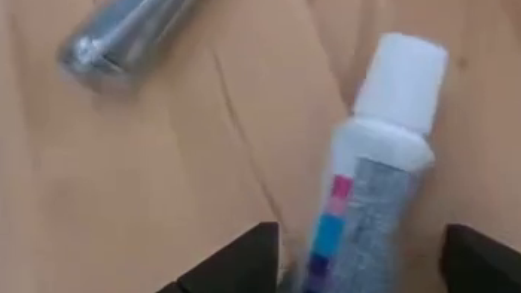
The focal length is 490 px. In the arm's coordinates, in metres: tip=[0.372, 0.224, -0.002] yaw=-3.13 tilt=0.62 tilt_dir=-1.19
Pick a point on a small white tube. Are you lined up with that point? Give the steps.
Small white tube: pixel (358, 210)
Where the gripper would land, going straight down: (373, 240)
Offset right in the image ≈ -0.001 m
Offset up in the image ≈ 0.006 m
Image right, in the arm's axes = (cos(yaw), sin(yaw)) = (cos(-3.13), sin(-3.13)) = (-1.000, -0.012)
Image up, in the arm's axes = (-sin(yaw), cos(yaw)) = (0.012, -1.000)
Move = offset right * image right + offset up * image up = -0.001 * (-1.000, -0.012) + 0.006 * (0.012, -1.000) = (0.001, -0.006) m
Goal = tip + move = (0.372, 0.224) + (0.001, -0.006) = (0.373, 0.218) m
Length of the move = sqrt(0.001^2 + (-0.006)^2) = 0.006 m
Lined up (within 0.02 m)? 0.006 < 0.02, so yes
